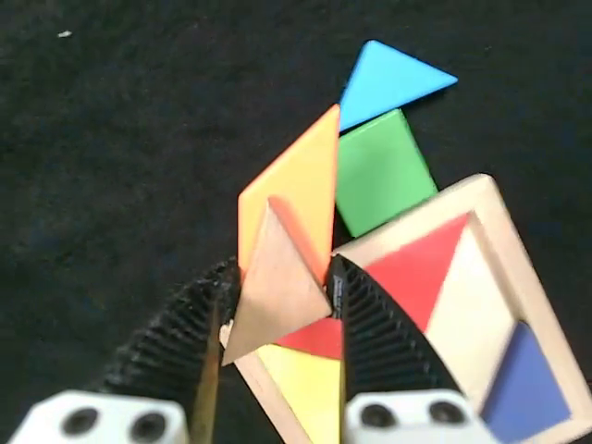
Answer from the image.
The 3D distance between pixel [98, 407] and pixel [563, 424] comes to 7.8 in.
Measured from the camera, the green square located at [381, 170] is 6.1 in away.
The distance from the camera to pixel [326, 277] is 5.0 in.
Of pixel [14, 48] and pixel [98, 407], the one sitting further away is pixel [14, 48].
